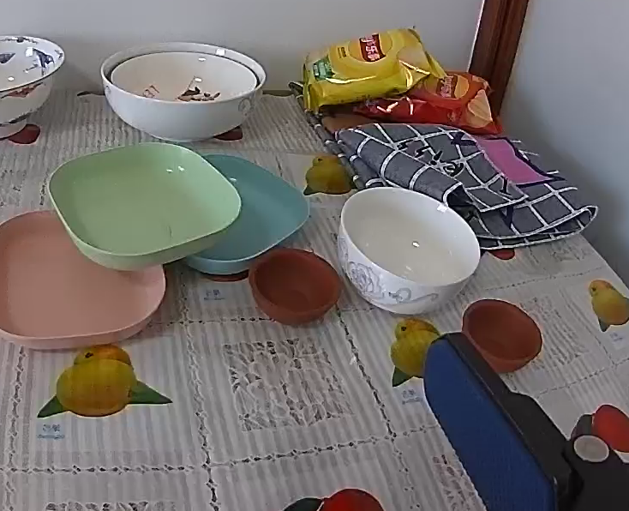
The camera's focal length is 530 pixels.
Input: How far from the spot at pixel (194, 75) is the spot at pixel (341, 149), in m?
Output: 0.226 m.
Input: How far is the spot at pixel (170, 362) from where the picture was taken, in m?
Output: 0.360 m.
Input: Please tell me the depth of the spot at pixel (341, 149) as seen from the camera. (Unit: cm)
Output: 60.5 cm.
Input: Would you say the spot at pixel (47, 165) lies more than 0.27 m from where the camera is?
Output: Yes.
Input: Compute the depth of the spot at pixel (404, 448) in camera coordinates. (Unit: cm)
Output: 34.5 cm.
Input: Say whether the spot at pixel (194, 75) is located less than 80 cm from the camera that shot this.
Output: Yes.
